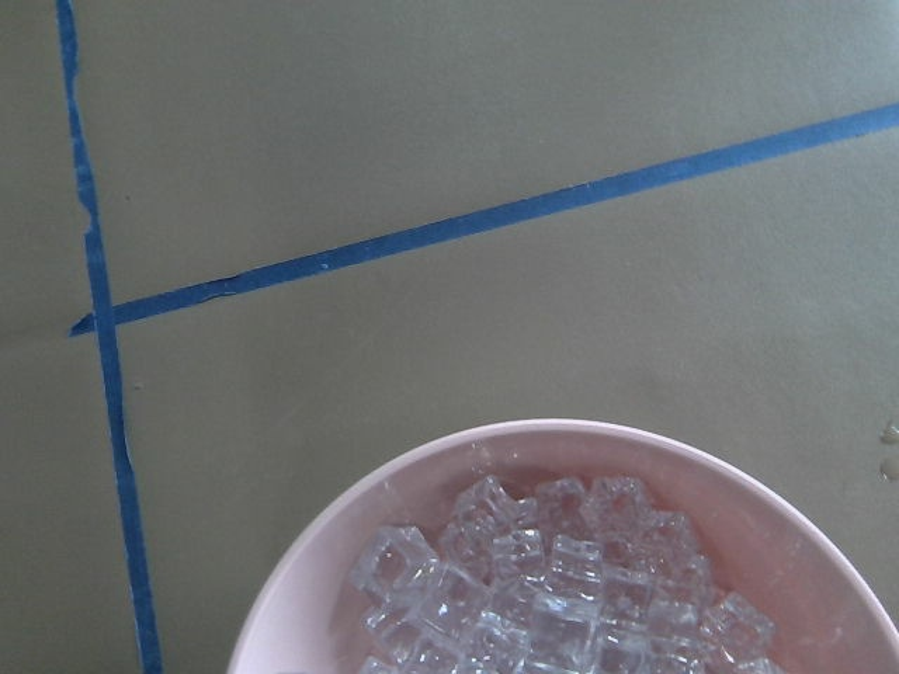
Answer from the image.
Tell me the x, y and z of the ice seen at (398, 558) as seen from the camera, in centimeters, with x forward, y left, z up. 24.7, 2.0, -8.5
